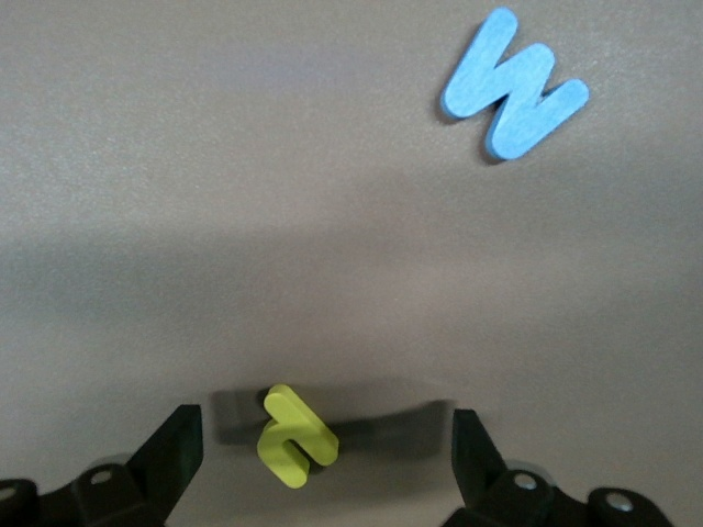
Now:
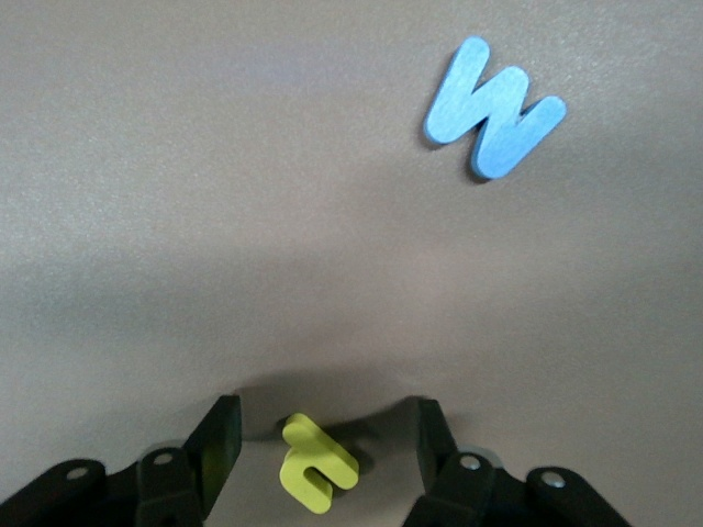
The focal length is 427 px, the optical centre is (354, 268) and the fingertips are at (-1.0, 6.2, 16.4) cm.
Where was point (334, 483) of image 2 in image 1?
[312, 458]
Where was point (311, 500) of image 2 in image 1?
[287, 473]
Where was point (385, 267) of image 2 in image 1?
[385, 242]
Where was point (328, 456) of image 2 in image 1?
[309, 430]
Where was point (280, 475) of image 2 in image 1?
[258, 446]
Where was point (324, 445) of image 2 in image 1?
[305, 418]
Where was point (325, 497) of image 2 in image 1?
[302, 472]
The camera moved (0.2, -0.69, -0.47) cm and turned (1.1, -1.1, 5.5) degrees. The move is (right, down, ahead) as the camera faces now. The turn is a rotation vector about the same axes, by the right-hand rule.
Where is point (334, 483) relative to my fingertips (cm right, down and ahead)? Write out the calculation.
Match in image 1: (312, 458)
Lens distortion: small
Corrected for the turn = (312, 458) rotated by (-1.1, 1.1, -5.5) degrees = (339, 470)
Parallax in y = 470 - 483 = -13 px
Pixels from centre = 470 - 268 = 202 px
Depth = (focal length * move down - pixels from centre * move ahead) / parallax = (427 * (-0.69) - 202 * (-0.47)) / (-13) = (-294.63 - (-94.94)) / (-13) = -199.69 / (-13) = 15.4 cm
Right of the camera = (x - centre x) * depth / focal length = (334 - 354) * 15.4 / 427 = -0.7 cm
Down from the camera = (y - centre y) * depth / focal length = (483 - 268) * 15.4 / 427 = 7.8 cm
Offset = (right, down, depth) - fingertips = (-0.7, 7.8, 15.4) - (-1.0, 6.2, 16.4) = (0.3, 1.6, -1.0) cm
Would the fingertips close on that exact spot? maybe
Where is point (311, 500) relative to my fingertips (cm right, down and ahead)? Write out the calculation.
Match in image 1: (287, 473)
Lens distortion: small
Corrected for the turn = (287, 473) rotated by (-1.1, 1.1, -5.5) degrees = (315, 488)
Parallax in y = 488 - 500 = -12 px
Pixels from centre = 488 - 268 = 220 px
Depth = (focal length * move down - pixels from centre * move ahead) / parallax = (427 * (-0.69) - 220 * (-0.47)) / (-12) = (-294.63 - (-103.4)) / (-12) = -191.23 / (-12) = 15.9 cm
Right of the camera = (x - centre x) * depth / focal length = (311 - 354) * 15.9 / 427 = -1.6 cm
Down from the camera = (y - centre y) * depth / focal length = (500 - 268) * 15.9 / 427 = 8.6 cm
Offset = (right, down, depth) - fingertips = (-1.6, 8.6, 15.9) - (-1.0, 6.2, 16.4) = (-0.6, 2.4, -0.5) cm
Would the fingertips close on that exact spot? no
